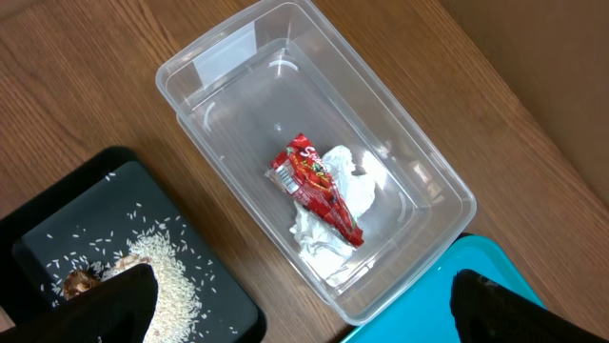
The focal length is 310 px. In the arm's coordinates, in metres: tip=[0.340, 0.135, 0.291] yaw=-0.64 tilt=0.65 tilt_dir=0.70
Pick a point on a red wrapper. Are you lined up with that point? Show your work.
Red wrapper: pixel (301, 175)
Going straight down, the gripper lands at: (263, 240)
Error right in the picture ≈ 0.036 m
Error up in the picture ≈ 0.072 m
Picture right, in the arm's axes = (cos(yaw), sin(yaw)) = (cos(-0.64), sin(-0.64)) = (0.802, -0.597)
Picture up, in the arm's axes = (-sin(yaw), cos(yaw)) = (0.597, 0.802)
Move = error right × picture right + error up × picture up = 0.036 × (0.802, -0.597) + 0.072 × (0.597, 0.802) = (0.072, 0.036) m
New position = tip + move = (0.340, 0.135) + (0.072, 0.036) = (0.412, 0.171) m
Length of the move = √(0.072² + 0.036²) = 0.080 m
Lined up (within 0.02 m)? 0.080 ≥ 0.02, so no
